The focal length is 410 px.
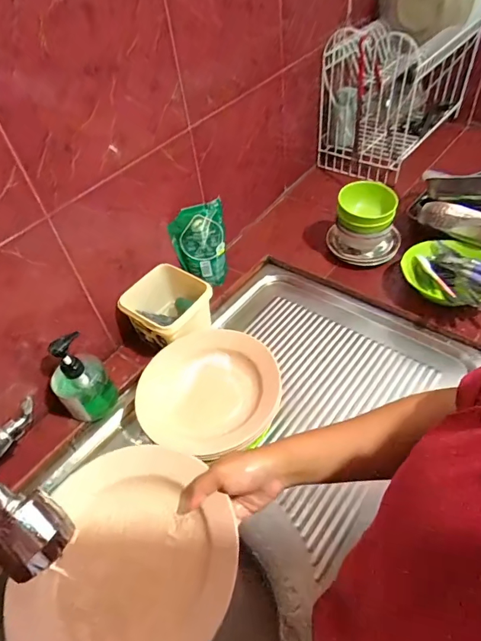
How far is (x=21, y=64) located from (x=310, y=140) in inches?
28.97

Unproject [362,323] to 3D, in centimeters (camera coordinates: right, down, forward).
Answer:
(22.9, 0.6, 77.6)

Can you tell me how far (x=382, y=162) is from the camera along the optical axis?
3.350ft

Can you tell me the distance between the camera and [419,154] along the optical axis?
1050 mm

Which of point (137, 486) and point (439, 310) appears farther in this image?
point (439, 310)

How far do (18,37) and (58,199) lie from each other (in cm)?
18.3

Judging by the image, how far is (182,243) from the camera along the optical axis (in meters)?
0.777

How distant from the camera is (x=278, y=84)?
0.881m

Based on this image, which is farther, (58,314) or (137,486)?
(58,314)

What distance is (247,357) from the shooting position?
0.683 m

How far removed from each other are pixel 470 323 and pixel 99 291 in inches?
24.90

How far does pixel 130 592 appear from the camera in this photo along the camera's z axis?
40.5 centimetres

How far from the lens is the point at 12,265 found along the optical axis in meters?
0.541

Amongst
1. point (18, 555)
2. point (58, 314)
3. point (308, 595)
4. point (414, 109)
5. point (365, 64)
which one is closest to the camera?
point (18, 555)

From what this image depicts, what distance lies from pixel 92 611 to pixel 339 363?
0.518 meters

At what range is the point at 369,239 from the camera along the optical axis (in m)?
0.805

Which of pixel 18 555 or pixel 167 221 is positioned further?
pixel 167 221

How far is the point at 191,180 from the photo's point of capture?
2.427 feet

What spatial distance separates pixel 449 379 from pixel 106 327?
586mm

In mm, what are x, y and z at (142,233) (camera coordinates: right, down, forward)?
(-167, -150, 707)

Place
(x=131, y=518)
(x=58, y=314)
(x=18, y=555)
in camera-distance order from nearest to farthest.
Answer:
(x=18, y=555)
(x=131, y=518)
(x=58, y=314)

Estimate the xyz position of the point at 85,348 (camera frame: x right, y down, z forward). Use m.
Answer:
(-0.263, 0.046, 0.710)

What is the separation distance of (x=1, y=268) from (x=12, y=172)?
12.0 cm
